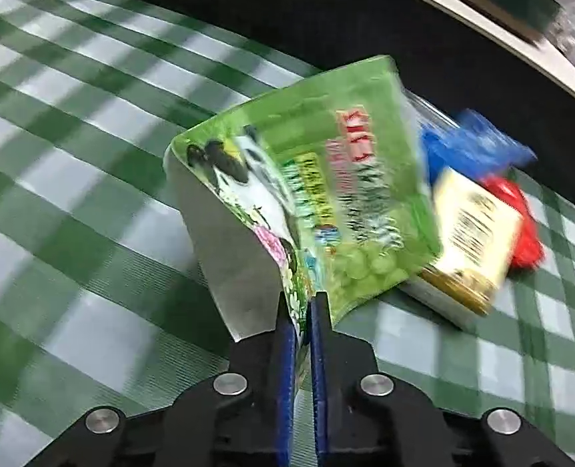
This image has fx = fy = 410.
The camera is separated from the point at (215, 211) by 0.113 meters.
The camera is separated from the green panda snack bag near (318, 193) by 0.155 meters.
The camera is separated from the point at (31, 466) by 0.052 meters.
